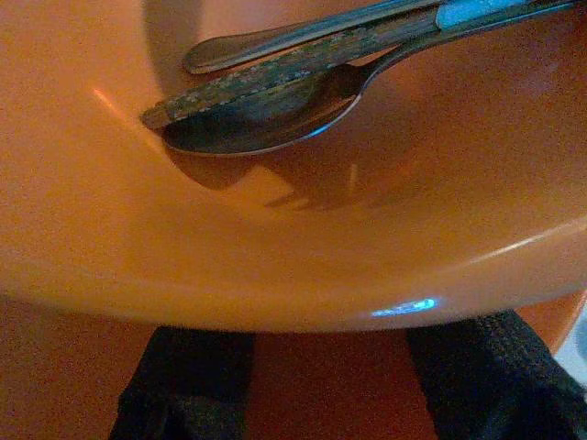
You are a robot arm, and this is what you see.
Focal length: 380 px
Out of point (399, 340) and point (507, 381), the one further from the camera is point (399, 340).
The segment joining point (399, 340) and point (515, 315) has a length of 2.2 centimeters.
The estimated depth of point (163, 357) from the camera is 6.2 centimeters.
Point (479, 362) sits 6.0 centimeters from the camera.
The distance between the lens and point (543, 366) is 5.7 centimeters.
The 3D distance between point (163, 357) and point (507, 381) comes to 5.4 centimeters.
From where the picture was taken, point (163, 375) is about 5.9 centimeters away.
